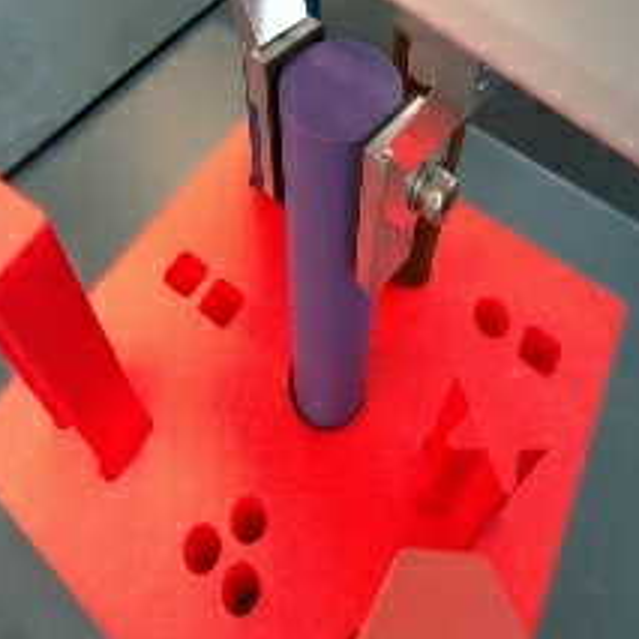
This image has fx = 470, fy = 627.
Please tell me the depth of the spot at pixel <253, 430> as seen from the camera. (Unit: mm) Digits only.
Answer: 208
If I'm looking through this camera, how far away is the spot at pixel <145, 448> (mm)? Digits only.
Answer: 204
Roughly how far is the spot at pixel <556, 589> from the spot at pixel <145, 448> in the actual scene (mm)? Digits only.
Answer: 202
I want to know how far the spot at pixel <556, 589> is from the camera. (Unit: mm) Digits only.
Answer: 231
How far is the spot at pixel <604, 265> from me, looking through this camera (mm)? Digits only.
Answer: 315
Depth to the spot at pixel <448, 493>, please. (Unit: mm) Digits only.
Answer: 179
Tell me how far into the scene the spot at pixel <508, 337> sits, measured from the camera. (Unit: mm) Digits only.
Answer: 232
Find the distance between the spot at pixel <247, 382> and the camera. (Unit: mm) Digits only.
Answer: 218
